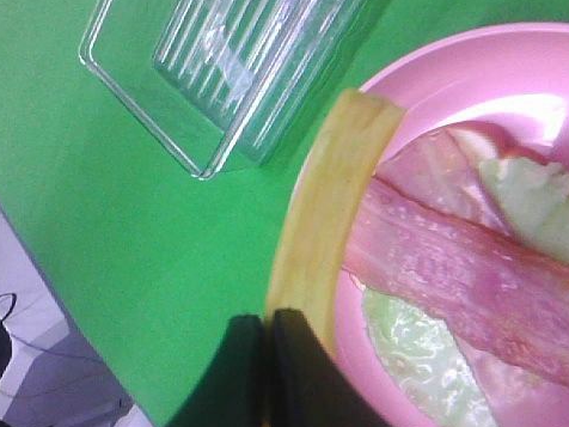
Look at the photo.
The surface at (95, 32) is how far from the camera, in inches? 13.8 inches
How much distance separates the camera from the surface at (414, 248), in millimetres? 258 millimetres
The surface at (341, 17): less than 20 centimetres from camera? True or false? false
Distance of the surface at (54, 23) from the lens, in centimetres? 45.4 centimetres
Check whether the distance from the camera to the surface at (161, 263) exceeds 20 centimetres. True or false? true
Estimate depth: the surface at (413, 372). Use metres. 0.264 metres
